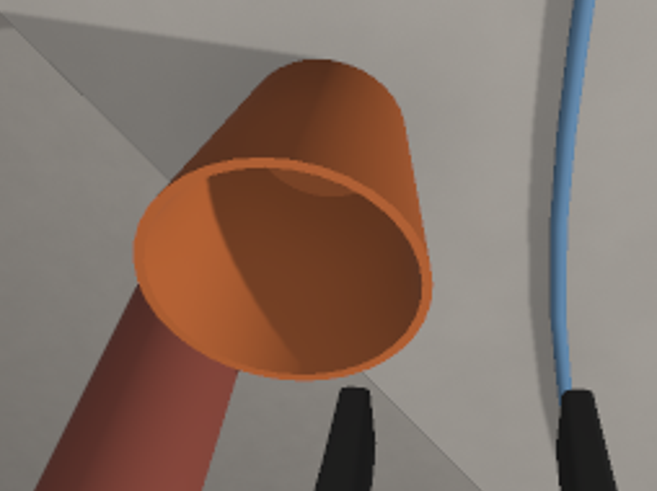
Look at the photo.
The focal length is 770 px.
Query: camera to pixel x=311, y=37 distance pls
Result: 26.2 cm.
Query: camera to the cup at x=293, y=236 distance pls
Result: 28.4 cm.
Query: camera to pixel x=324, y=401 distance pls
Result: 183.8 cm.
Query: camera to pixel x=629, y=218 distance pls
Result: 29.0 cm.
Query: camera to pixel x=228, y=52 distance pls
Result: 27.0 cm.
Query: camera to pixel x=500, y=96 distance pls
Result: 26.5 cm.
